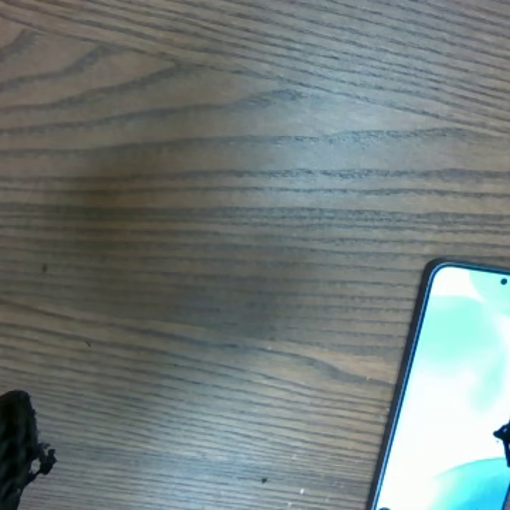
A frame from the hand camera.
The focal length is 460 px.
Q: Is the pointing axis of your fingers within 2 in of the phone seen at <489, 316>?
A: nope
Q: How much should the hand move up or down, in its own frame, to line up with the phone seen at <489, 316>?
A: 2.2 in down
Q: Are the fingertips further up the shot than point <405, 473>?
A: yep
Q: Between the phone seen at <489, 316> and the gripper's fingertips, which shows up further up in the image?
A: the phone seen at <489, 316>
